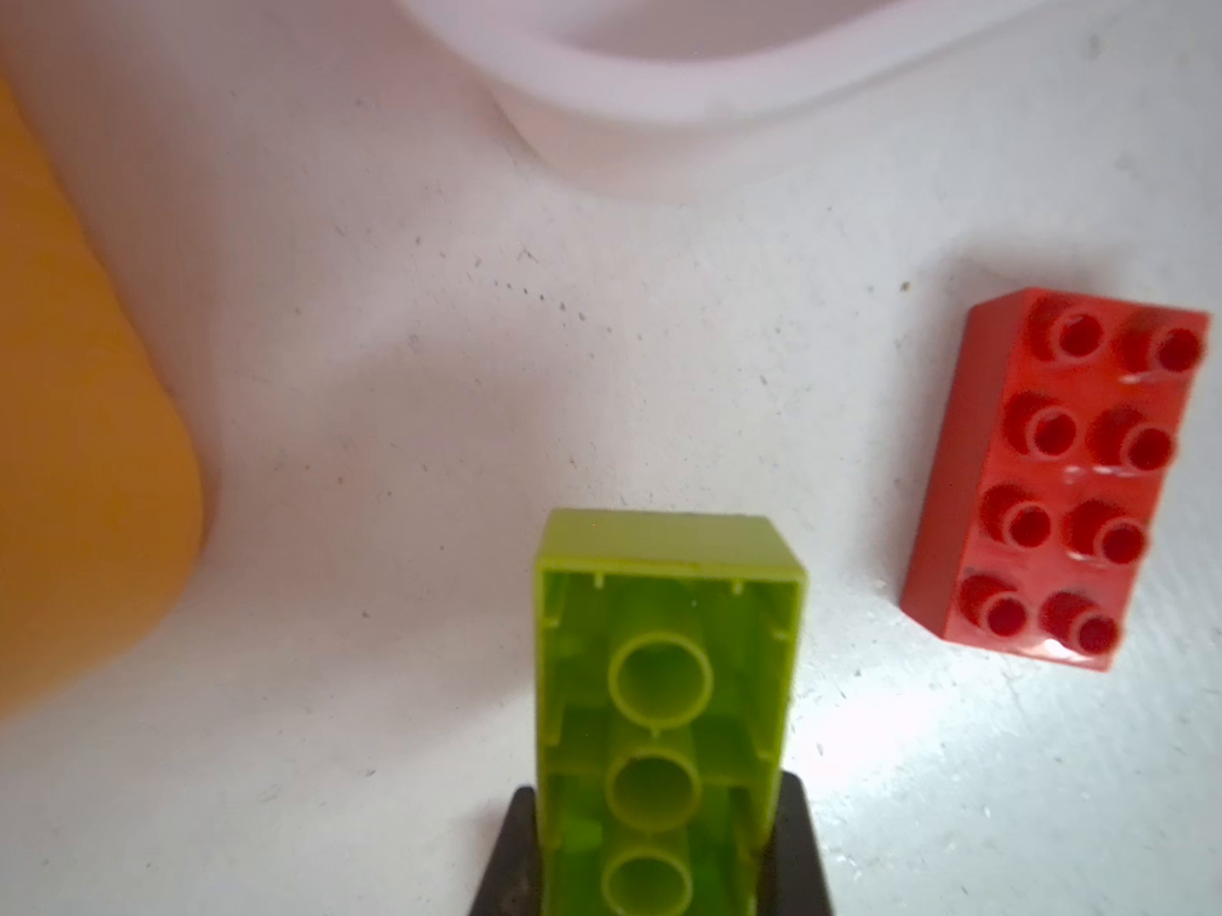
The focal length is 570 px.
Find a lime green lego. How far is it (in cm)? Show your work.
Location: (667, 598)
Opposite edges: (538, 741), (780, 756)
Apparent size = √((780 - 538)² + (756 - 741)²) = 242 px
Real size ≈ 3.1 cm
Distance from the camera = focal length · real size / apparent size = 570 · 3.1 / 242 = 7.3 cm
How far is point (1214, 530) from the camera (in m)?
0.12
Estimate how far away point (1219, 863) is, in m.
0.13
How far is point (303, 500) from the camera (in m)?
0.14
